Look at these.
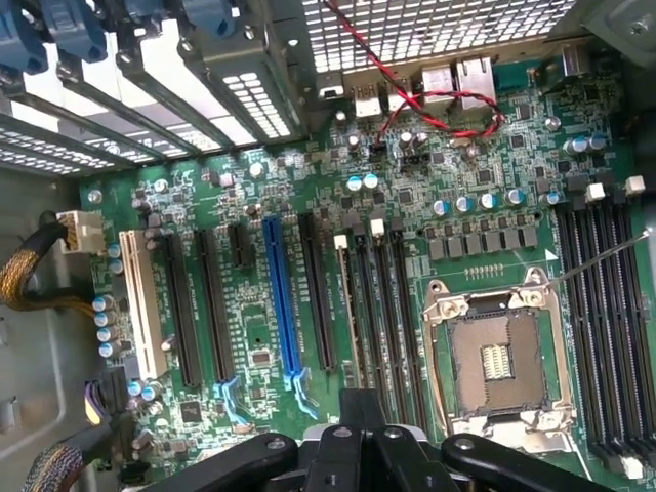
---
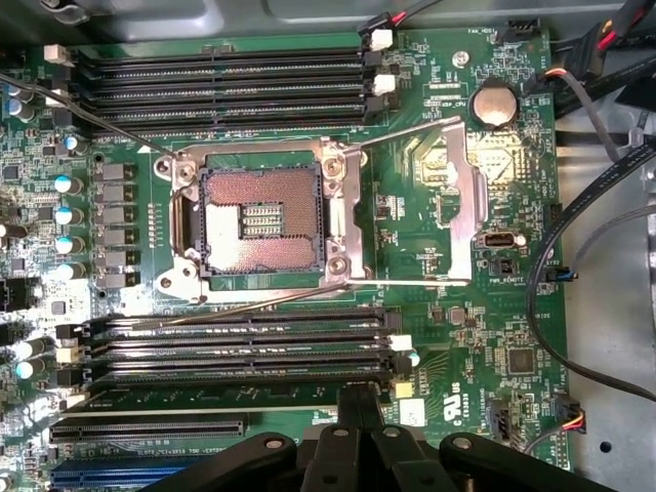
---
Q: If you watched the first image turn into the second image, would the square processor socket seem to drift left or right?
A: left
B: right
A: A: left
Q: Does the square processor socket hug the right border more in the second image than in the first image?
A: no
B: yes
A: A: no
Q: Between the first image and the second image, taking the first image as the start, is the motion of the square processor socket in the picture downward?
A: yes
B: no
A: B: no
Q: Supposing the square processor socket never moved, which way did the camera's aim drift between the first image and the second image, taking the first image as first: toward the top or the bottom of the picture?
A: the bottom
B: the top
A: A: the bottom
